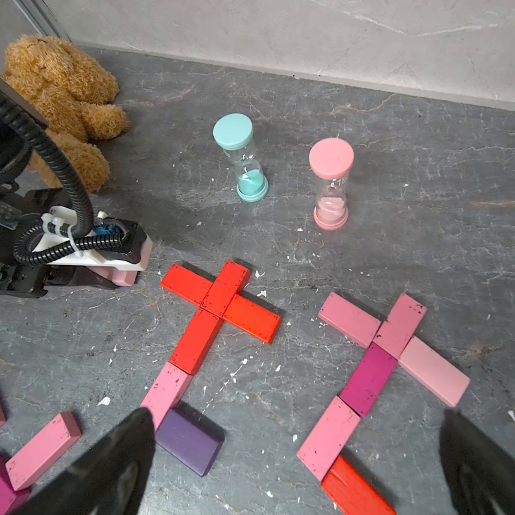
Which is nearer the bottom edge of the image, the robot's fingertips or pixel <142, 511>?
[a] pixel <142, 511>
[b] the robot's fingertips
a
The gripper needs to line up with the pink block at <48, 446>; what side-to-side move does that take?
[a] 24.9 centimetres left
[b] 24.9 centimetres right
a
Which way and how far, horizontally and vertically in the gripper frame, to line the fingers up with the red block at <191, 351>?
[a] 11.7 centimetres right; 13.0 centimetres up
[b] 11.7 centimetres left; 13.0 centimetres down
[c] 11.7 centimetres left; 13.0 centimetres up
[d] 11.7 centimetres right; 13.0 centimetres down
b
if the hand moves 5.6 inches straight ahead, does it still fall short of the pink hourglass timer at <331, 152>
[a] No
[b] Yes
b
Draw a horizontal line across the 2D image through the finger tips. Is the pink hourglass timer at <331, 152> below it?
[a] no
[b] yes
a
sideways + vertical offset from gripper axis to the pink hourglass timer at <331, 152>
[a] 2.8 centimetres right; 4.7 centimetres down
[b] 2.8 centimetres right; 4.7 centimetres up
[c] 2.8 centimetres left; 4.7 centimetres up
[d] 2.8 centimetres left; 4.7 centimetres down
b
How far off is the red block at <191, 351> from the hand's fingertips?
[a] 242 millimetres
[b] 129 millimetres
a
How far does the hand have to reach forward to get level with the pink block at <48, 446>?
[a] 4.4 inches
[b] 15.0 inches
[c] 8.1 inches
a
